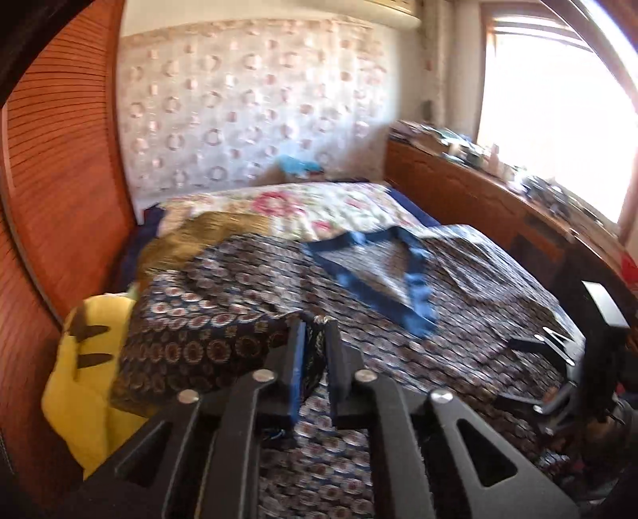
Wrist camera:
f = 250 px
Relative to the camera, pixel (251, 324) sits at a depth of 155 millimetres.
The estimated depth of the bed at (319, 203) from the camera is 1232 millimetres.
Of the wooden cabinet at (458, 188) and pixel (354, 442), the camera is closer to pixel (354, 442).
